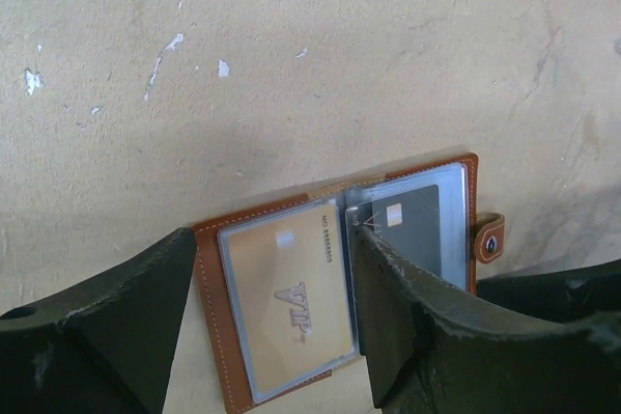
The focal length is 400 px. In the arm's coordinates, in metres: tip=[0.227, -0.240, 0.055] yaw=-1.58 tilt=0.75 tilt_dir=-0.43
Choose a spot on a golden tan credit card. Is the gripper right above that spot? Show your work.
Golden tan credit card: pixel (281, 257)
Spot straight below the gripper: (245, 210)
Error right in the image ≈ 0.015 m
Error up in the image ≈ -0.023 m
Image right, in the arm's axes = (cos(yaw), sin(yaw)) = (cos(-1.58), sin(-1.58)) = (-0.009, -1.000)
Image up, in the arm's axes = (-sin(yaw), cos(yaw)) = (1.000, -0.009)
Move = error right · image right + error up · image up = 0.015 · (-0.009, -1.000) + (-0.023) · (1.000, -0.009) = (-0.023, -0.015) m
Goal = tip + move = (0.227, -0.240) + (-0.023, -0.015) = (0.204, -0.255) m
Distance to move = √((-0.023)² + (-0.015)²) = 0.027 m
Lined up (within 0.02 m)? 0.027 ≥ 0.02, so no
